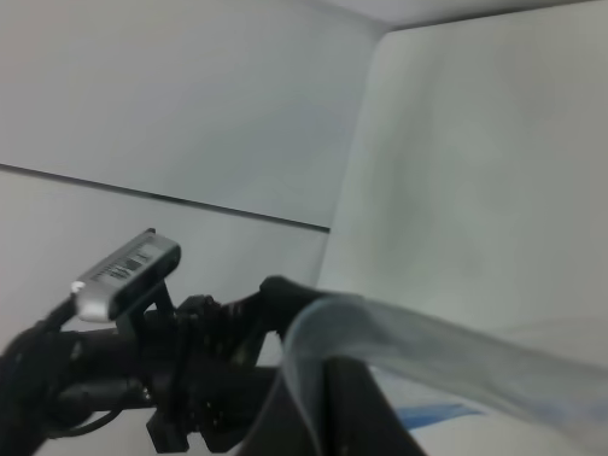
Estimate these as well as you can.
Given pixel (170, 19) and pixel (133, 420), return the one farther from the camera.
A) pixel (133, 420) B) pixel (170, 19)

A)

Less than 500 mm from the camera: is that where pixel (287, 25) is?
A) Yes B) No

B)

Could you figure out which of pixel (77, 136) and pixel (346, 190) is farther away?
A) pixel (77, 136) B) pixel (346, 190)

B)

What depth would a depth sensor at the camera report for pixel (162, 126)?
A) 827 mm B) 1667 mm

A)

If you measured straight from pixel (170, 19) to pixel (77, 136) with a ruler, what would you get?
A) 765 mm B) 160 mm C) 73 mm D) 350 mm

B)

